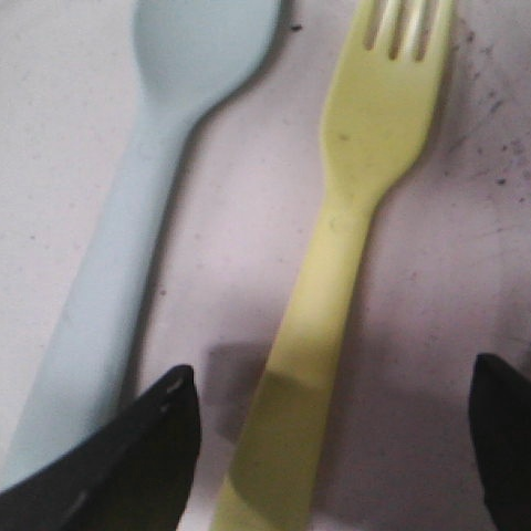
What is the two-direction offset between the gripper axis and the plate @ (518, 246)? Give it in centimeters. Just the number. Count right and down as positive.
+4.1, -2.7
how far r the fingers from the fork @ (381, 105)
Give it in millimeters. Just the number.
66
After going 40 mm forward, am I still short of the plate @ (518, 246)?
nope
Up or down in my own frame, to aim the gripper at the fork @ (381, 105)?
up
